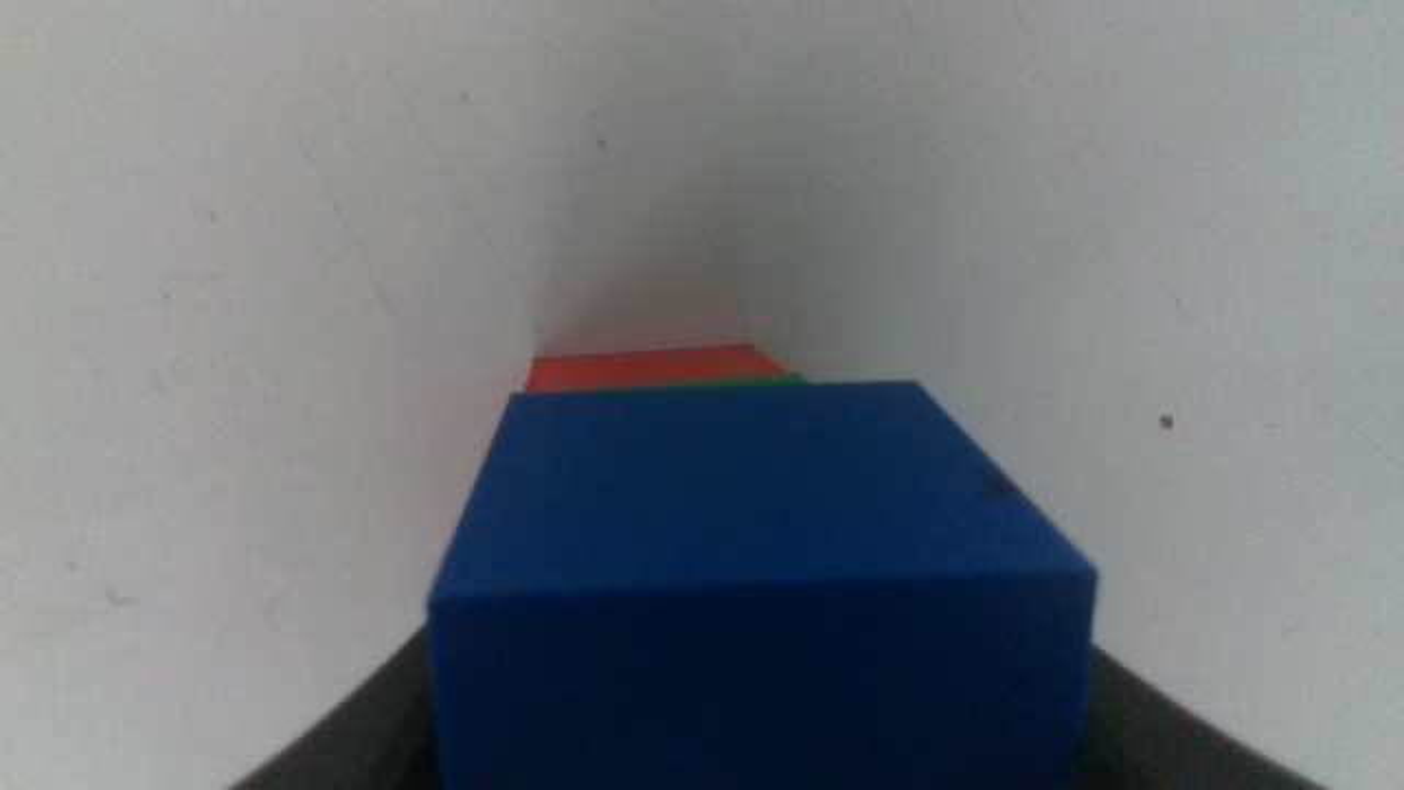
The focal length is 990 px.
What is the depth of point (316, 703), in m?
0.230
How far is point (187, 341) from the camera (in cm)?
21.1
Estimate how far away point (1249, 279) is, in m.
0.227
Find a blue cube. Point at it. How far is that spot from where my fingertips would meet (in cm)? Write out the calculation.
Where the fingertips would meet: pixel (743, 638), depth ≈ 11.9 cm
Blue cube: pixel (762, 593), depth ≈ 8.9 cm
Forward = object depth - fingertip depth = 8.9 - 11.9 = -3.0 cm
Right of the fingertips ≈ 0.1 cm
Down from the fingertips ≈ -1.1 cm
Distance = √(forward² + right² + down²) = √((-3.0)² + 0.1² + (-1.1)²) = 3.2 cm
